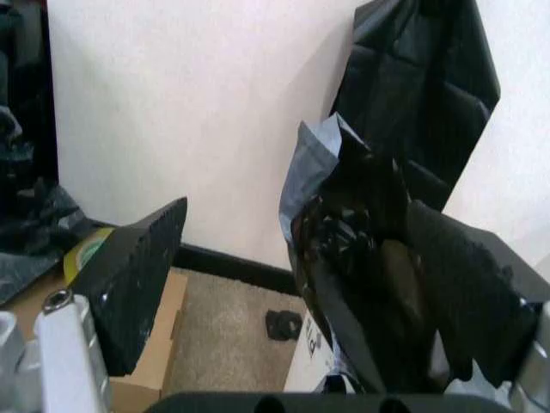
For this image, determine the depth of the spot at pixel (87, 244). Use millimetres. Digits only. 469
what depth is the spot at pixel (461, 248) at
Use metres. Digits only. 0.089
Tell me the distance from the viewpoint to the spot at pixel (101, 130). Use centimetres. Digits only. 50.2
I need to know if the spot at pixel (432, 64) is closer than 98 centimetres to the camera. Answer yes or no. yes
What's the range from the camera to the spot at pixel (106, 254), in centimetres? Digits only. 8.5
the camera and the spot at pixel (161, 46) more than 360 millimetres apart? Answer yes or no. yes
